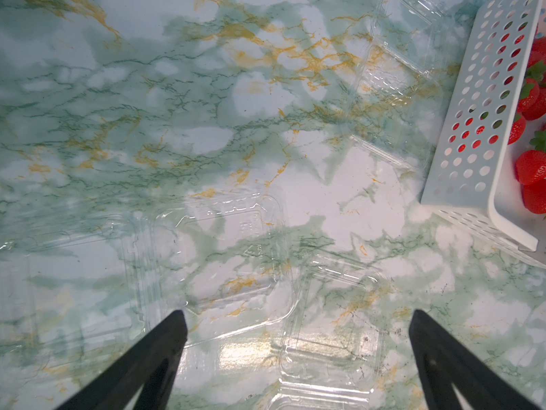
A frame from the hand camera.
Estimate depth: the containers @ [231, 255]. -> 216 millimeters.
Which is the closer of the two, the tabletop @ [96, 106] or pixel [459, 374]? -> Pixel [459, 374].
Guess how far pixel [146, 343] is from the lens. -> 80 millimeters.
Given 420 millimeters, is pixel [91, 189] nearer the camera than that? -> Yes.
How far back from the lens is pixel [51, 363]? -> 196 millimeters.
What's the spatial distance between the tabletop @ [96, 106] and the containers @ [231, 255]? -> 160 millimeters.
